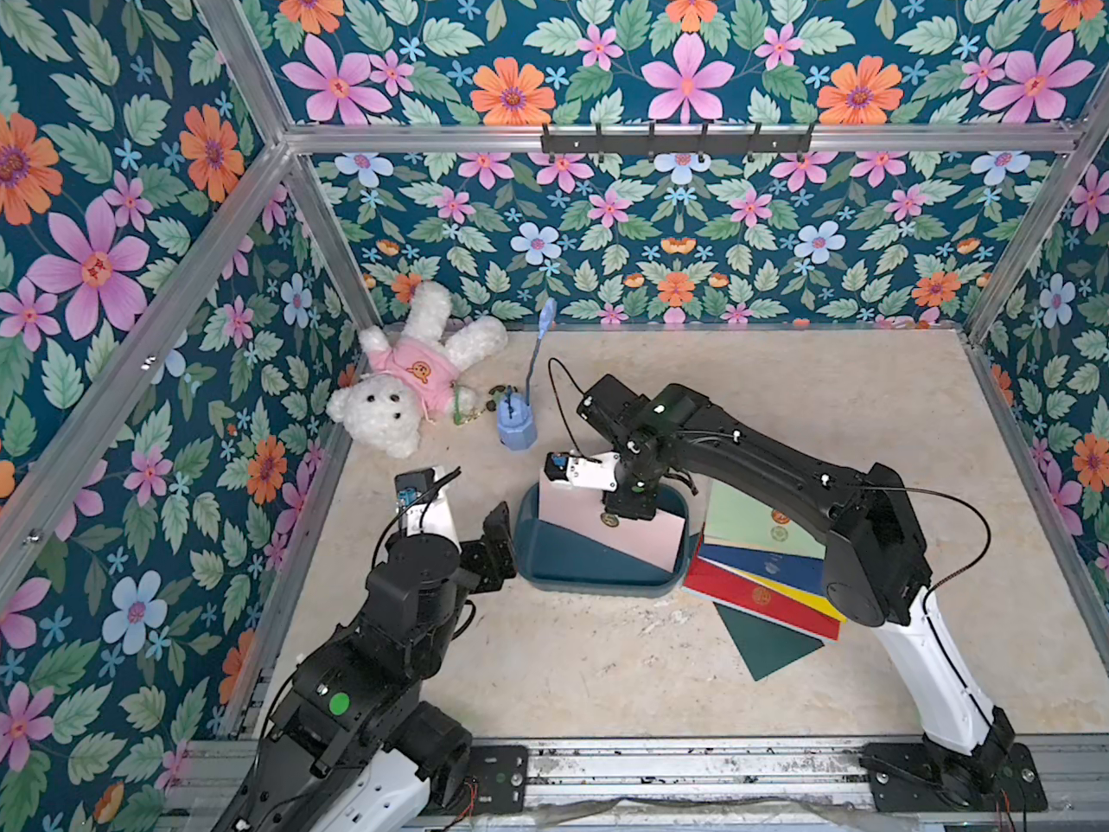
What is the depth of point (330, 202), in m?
1.051
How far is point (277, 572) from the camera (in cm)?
97.3
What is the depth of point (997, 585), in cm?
90.5
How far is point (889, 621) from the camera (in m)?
0.572
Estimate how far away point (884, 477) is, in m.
0.567
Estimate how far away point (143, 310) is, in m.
0.715
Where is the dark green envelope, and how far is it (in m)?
(763, 646), 0.856 m
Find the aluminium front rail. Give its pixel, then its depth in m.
(578, 797), 0.740 m
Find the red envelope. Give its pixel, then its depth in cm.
(708, 579), 91.6 cm
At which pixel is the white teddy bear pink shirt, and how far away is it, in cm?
(411, 380), 104.2 cm
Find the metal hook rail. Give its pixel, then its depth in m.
(703, 143), 0.932 m
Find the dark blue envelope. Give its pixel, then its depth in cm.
(812, 572), 91.2 cm
